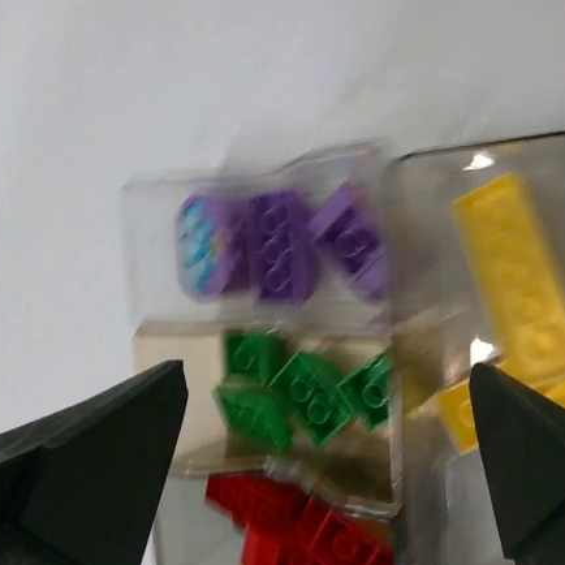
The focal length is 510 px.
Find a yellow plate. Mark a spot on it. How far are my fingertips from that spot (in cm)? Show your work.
Where the fingertips would meet: at (325, 374), depth ≈ 14.9 cm
Yellow plate: at (523, 281), depth ≈ 22.0 cm
Ahead = object depth − fingertip depth = 22.0 − 14.9 = 7.1 cm
Right of the fingertips ≈ 8.3 cm
Down from the fingertips ≈ -3.1 cm
Distance = √(ahead² + right² + down²) = √(7.1² + 8.3² + (-3.1)²) = 11.4 cm
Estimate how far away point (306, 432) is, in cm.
28.9
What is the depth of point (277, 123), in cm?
30.4
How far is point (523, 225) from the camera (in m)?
0.22
